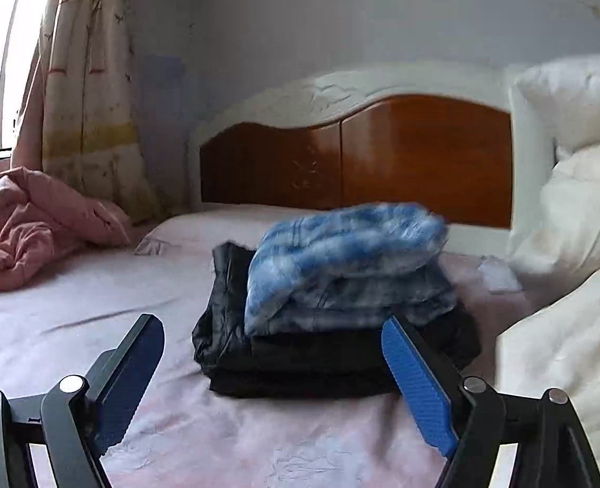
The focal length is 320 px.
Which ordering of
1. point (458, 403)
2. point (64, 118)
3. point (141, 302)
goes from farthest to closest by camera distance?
point (64, 118), point (141, 302), point (458, 403)

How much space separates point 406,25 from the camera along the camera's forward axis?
0.733 meters

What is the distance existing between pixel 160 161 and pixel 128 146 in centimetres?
33.9

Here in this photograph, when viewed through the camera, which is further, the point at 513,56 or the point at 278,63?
the point at 278,63

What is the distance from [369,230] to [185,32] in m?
1.658

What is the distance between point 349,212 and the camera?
344 millimetres

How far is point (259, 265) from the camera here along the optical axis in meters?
0.297

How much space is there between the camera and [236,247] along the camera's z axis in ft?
1.228

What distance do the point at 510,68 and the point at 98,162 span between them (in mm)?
1416

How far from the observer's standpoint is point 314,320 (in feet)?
0.879

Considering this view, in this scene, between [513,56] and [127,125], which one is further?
[127,125]

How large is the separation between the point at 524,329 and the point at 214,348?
25.8cm

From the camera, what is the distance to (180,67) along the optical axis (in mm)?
1374

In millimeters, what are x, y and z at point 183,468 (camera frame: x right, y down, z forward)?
(-84, 173, 190)

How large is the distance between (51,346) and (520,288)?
710 mm

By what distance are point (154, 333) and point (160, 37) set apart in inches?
67.08

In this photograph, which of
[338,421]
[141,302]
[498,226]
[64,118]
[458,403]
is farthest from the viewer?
[64,118]

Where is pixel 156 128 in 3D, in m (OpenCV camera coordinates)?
(-0.685, -0.553, 1.368)

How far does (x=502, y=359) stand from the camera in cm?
18.0

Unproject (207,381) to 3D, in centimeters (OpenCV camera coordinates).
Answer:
(-9.4, 14.6, 30.7)

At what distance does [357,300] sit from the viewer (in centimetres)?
26.1

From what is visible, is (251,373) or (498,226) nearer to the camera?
(251,373)

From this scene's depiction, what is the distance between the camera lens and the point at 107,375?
0.069 m
